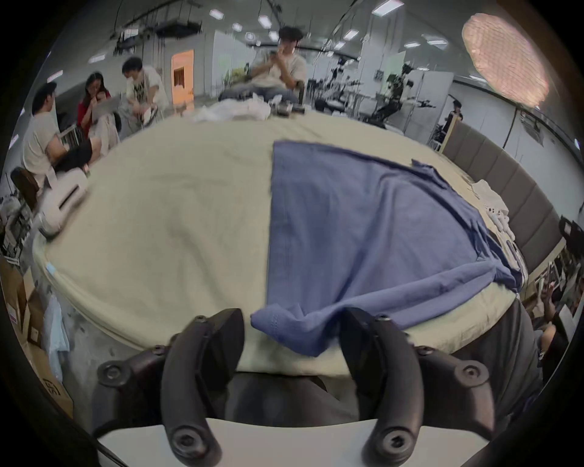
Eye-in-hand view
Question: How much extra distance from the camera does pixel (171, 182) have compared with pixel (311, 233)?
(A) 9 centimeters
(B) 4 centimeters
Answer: (B)

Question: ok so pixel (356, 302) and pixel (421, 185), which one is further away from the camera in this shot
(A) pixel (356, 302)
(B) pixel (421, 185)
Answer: (B)

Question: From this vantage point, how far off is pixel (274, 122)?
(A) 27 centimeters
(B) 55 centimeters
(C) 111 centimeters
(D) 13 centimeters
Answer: (B)

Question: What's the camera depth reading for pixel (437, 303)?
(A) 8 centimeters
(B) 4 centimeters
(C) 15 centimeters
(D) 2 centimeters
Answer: (C)

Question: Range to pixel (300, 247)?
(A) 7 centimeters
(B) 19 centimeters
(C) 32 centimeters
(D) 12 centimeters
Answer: (B)

